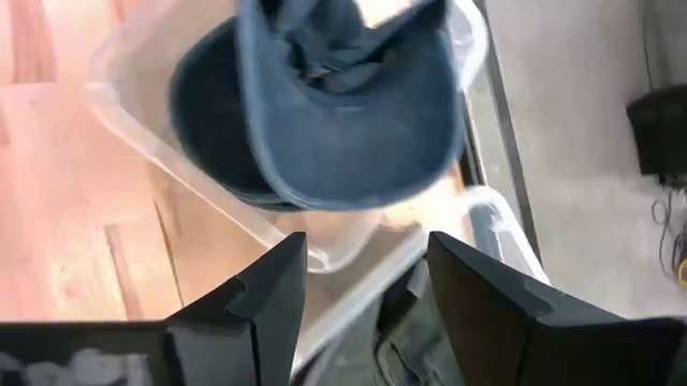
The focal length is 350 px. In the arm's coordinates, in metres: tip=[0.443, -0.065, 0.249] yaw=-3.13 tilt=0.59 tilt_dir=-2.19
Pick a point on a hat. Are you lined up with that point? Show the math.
Hat: pixel (354, 118)
Going straight down, the gripper lands at: (257, 237)
Gap right in the image ≈ 0.045 m
Gap up in the image ≈ 0.084 m
Image right, in the arm's axes = (cos(yaw), sin(yaw)) = (cos(-3.13), sin(-3.13)) = (-1.000, -0.012)
Image up, in the arm's axes = (-sin(yaw), cos(yaw)) = (0.012, -1.000)
Move = gap right * image right + gap up * image up = 0.045 * (-1.000, -0.012) + 0.084 * (0.012, -1.000) = (-0.044, -0.085) m
Goal = tip + move = (0.443, -0.065) + (-0.044, -0.085) = (0.399, -0.150) m
Distance to move = sqrt((-0.044)^2 + (-0.085)^2) = 0.096 m
Lined up (within 0.02 m)? 0.096 >= 0.02, so no
